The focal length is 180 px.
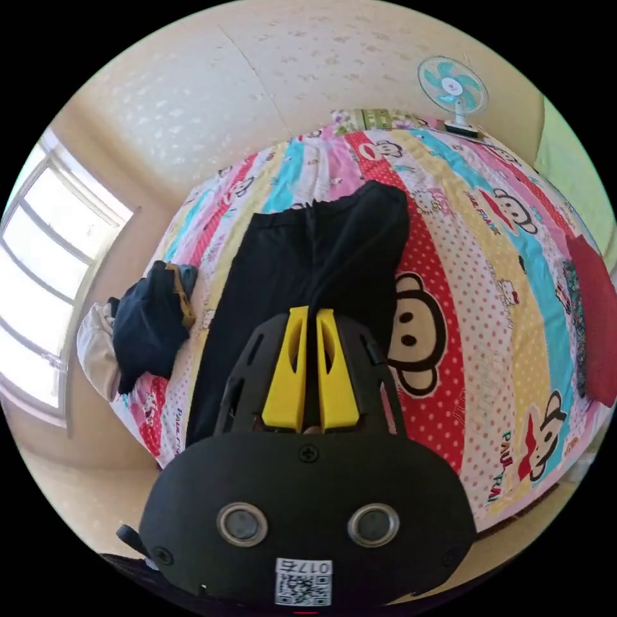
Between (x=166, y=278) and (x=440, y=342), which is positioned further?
(x=166, y=278)

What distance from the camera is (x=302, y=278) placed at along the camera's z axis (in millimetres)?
334

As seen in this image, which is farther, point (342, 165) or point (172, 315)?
point (342, 165)

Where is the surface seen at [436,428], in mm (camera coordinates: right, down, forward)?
(189, 162, 189)

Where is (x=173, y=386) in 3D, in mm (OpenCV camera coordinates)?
(-359, 191, 388)

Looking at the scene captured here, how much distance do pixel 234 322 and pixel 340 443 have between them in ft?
1.158

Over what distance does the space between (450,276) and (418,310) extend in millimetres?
97

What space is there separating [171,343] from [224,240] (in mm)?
357

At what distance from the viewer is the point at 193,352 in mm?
399

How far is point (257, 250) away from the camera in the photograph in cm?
41.0

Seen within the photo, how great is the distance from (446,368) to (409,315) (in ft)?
0.339

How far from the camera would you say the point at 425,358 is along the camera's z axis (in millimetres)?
235

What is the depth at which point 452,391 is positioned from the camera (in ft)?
0.656

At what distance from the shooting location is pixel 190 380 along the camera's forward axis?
0.371m

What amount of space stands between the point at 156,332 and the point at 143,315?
5.8 centimetres

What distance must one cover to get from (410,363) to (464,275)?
7.72 inches

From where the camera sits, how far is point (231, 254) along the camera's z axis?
481mm

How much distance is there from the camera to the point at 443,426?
186mm

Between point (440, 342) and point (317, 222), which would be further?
point (317, 222)

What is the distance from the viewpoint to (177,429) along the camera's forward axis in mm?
326

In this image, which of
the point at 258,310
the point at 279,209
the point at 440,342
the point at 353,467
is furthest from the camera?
the point at 279,209

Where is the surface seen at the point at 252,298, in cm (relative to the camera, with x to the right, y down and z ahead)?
(-11.1, -3.6, 36.4)

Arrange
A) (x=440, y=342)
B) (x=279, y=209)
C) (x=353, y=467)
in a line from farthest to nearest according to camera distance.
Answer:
(x=279, y=209) → (x=440, y=342) → (x=353, y=467)
